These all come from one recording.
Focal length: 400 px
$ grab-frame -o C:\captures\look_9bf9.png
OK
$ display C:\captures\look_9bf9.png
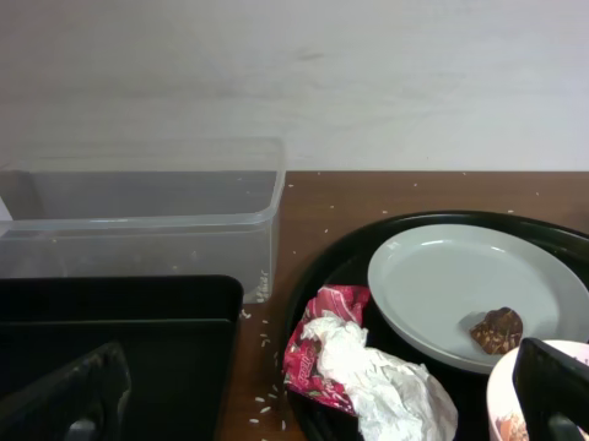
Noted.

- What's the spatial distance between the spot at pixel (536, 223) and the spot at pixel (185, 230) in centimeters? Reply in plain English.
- It comes to 36.6 centimetres.
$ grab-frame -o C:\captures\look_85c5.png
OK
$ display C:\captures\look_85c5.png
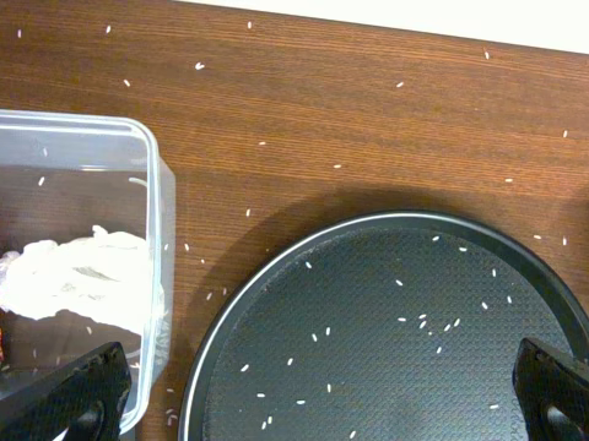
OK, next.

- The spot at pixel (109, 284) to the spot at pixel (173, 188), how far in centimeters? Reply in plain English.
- Looks like 9.0 centimetres.
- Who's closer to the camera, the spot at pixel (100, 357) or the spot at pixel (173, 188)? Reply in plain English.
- The nearer one is the spot at pixel (100, 357).
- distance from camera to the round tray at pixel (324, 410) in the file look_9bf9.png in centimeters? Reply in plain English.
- Close to 25.7 centimetres.
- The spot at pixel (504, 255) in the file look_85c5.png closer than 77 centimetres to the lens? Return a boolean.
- True
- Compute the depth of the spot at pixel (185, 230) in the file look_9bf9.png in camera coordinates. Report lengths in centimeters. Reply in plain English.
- About 33.2 centimetres.
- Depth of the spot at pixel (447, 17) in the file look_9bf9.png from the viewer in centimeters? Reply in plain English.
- It's about 51.2 centimetres away.
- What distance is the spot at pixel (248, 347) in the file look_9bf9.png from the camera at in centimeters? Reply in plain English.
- Depth: 32.3 centimetres.
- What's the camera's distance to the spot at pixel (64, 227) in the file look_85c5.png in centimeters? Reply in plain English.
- Around 33.4 centimetres.
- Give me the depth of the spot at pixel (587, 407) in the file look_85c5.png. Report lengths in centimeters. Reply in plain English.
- Close to 6.6 centimetres.
